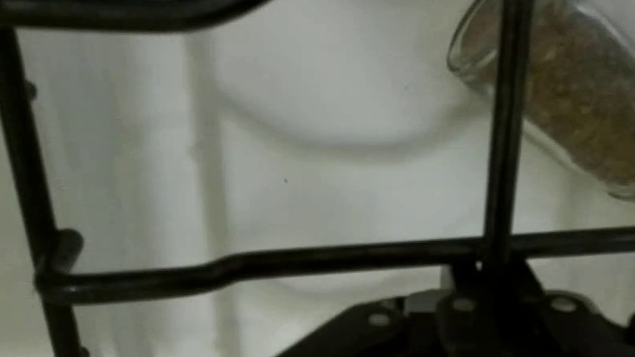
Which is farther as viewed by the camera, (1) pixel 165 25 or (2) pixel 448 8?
(2) pixel 448 8

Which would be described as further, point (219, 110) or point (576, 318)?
point (219, 110)

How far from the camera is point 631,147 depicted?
0.191 meters

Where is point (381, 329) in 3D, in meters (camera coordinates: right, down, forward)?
(0.013, 0.030, 0.114)

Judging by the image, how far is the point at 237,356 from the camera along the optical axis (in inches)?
9.29

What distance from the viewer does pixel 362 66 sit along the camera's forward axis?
0.203 m

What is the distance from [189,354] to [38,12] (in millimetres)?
156

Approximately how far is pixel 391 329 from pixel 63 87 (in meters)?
0.130

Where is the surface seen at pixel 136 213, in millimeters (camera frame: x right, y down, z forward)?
(-62, 12, 210)

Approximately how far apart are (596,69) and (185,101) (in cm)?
13.1

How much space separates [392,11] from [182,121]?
0.078 m

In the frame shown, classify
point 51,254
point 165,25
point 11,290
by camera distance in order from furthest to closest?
1. point 11,290
2. point 51,254
3. point 165,25

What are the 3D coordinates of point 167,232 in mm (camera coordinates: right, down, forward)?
(-53, 19, 214)

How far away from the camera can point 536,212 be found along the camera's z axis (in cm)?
22.8

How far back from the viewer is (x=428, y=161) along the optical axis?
217mm

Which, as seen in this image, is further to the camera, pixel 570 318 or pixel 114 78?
pixel 114 78

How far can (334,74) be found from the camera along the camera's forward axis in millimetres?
203

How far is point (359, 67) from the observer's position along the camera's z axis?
20.3cm

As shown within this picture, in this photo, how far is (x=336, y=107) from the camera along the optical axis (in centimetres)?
20.7

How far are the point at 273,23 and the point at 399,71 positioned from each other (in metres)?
0.045

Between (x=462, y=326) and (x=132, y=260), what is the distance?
13.8 cm

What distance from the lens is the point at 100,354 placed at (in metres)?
0.220

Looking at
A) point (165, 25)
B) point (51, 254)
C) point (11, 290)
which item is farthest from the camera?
point (11, 290)
